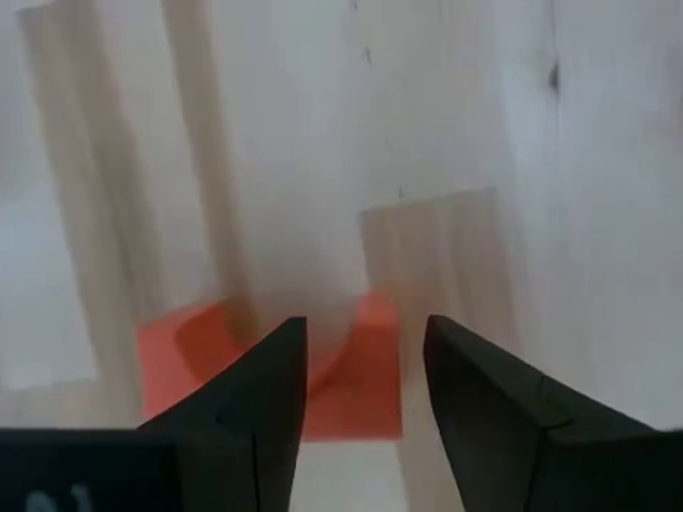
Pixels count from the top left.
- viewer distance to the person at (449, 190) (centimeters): can't see any person
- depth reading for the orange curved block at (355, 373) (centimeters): 11.2
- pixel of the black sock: can't see any black sock
